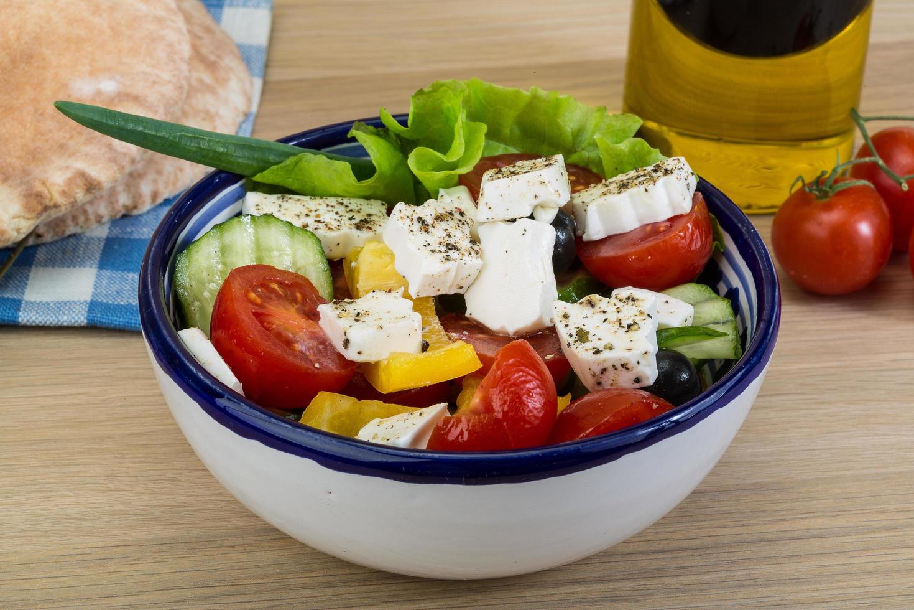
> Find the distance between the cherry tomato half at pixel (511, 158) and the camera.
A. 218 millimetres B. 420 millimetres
B. 420 millimetres
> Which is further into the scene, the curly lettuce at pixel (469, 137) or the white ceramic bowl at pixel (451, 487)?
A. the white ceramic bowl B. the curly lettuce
B. the curly lettuce
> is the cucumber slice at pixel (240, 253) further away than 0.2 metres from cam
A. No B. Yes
B. Yes
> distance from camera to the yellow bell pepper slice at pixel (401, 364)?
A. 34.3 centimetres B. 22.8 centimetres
A. 34.3 centimetres
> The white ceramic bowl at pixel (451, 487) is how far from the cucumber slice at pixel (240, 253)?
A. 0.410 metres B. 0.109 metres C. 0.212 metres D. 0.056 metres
B. 0.109 metres
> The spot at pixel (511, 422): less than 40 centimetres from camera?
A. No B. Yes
B. Yes
